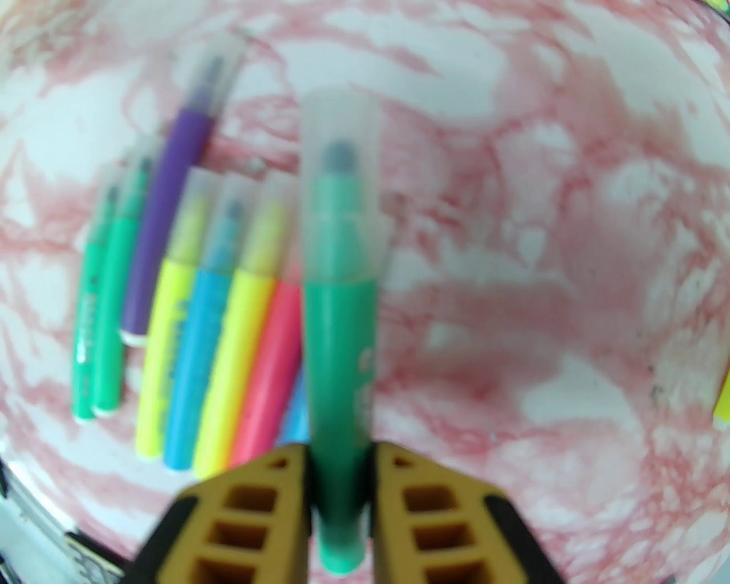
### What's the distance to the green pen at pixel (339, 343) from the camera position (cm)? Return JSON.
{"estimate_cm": 7}

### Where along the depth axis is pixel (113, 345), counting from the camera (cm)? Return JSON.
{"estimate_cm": 14}

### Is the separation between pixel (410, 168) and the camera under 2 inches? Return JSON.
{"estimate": false}

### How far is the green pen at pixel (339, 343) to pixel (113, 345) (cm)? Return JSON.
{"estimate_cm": 12}

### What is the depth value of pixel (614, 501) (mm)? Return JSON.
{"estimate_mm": 120}

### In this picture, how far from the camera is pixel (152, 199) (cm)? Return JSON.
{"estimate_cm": 13}

